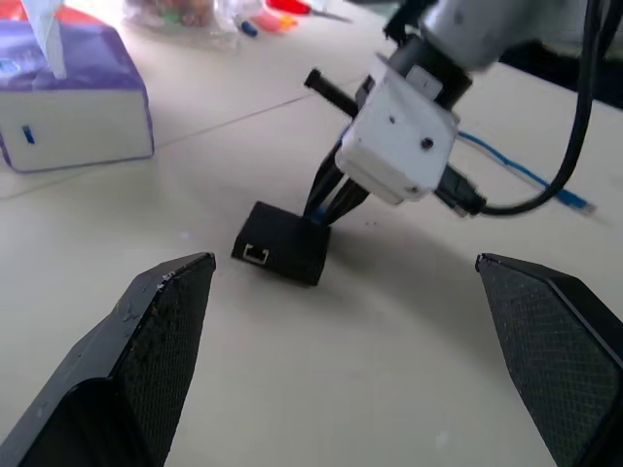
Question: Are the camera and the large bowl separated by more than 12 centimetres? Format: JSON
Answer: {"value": null}

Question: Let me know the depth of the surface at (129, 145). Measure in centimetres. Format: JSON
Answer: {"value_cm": 27.9}

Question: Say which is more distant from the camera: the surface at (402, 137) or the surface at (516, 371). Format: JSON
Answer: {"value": "surface at (402, 137)"}

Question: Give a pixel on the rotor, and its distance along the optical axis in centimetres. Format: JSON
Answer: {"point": null, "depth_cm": null}

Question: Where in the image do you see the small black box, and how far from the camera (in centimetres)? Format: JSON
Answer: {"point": [283, 242], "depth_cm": 23.4}

